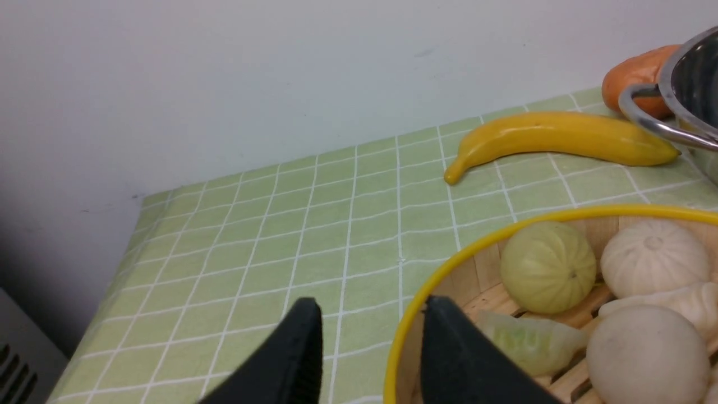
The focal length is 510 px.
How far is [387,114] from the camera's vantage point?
1.831 feet

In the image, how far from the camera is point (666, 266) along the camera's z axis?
261 mm

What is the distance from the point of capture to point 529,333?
264 millimetres

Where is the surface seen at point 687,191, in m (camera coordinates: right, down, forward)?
(0.237, -0.013, 0.370)

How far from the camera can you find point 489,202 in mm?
424

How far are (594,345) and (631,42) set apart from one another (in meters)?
0.389

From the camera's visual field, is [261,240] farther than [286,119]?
No

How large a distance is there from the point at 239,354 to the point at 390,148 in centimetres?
28.0

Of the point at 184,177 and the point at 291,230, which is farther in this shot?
the point at 184,177

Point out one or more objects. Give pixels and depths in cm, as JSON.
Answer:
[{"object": "steamer", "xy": [617, 210], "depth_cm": 31.6}]

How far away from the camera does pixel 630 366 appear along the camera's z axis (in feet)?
0.722

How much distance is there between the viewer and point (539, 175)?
0.435m

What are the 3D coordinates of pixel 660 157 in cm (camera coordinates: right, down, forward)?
(22.8, -3.9, 38.8)

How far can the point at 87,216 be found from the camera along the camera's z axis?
64.1cm

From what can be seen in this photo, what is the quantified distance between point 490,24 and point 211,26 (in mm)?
274

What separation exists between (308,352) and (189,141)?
1.733ft

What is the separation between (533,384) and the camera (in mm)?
79

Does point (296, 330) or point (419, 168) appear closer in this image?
point (296, 330)
